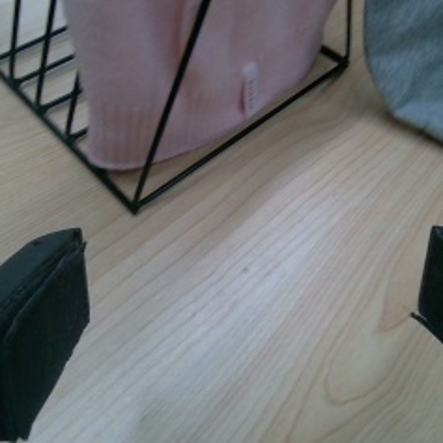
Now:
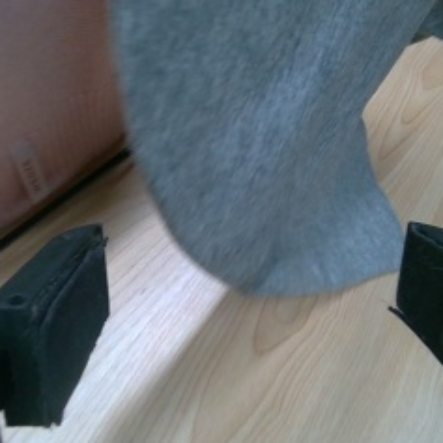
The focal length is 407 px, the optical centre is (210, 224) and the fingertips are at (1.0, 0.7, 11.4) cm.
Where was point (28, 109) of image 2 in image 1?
[266, 33]
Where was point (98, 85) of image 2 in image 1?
[307, 20]
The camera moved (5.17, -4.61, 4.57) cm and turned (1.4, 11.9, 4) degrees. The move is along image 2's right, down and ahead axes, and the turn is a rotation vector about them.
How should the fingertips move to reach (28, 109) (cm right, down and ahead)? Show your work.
Same point in image 1: (266, 33)
Lens distortion: small
With the camera's turn undone = (266, 33) rotated by (-1.4, -11.9, -4) degrees = (168, 45)
Parallax in x = 168 - 28 = 140 px
Pixels from centre = 168 - 210 = -42 px
Depth = (focal length · move right - pixels from centre · move ahead) / parallax = (407 · 5.17 - (-42) · 4.57) / 140 = (2104.19 - (-191.94)) / 140 = 2296.13 / 140 = 16.4 cm
Right of the camera = (x - centre x) · depth / focal length = (28 - 210) · 16.4 / 407 = -7.3 cm
Down from the camera = (y - centre y) · depth / focal length = (109 - 224) · 16.4 / 407 = -4.6 cm
From the fingertips = (right, down, depth) - fingertips = (-7.3, -4.6, 16.4) - (1.0, 0.7, 11.4) = (-8.3, -5.3, 5.0) cm
Is that point where the fingertips would close? no
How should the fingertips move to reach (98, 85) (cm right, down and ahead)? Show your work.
Same point in image 1: (307, 20)
Lens distortion: small
With the camera's turn undone = (307, 20) rotated by (-1.4, -11.9, -4) degrees = (207, 34)
Parallax in x = 207 - 98 = 109 px
Pixels from centre = 207 - 210 = -3 px
Depth = (focal length · move right - pixels from centre · move ahead) / parallax = (407 · 5.17 - (-3) · 4.57) / 109 = (2104.19 - (-13.71)) / 109 = 2117.9 / 109 = 19.4 cm
Right of the camera = (x - centre x) · depth / focal length = (98 - 210) · 19.4 / 407 = -5.3 cm
Down from the camera = (y - centre y) · depth / focal length = (85 - 224) · 19.4 / 407 = -6.6 cm
From the fingertips = (right, down, depth) - fingertips = (-5.3, -6.6, 19.4) - (1.0, 0.7, 11.4) = (-6.3, -7.3, 8.0) cm
Is that point where the fingertips would close? no
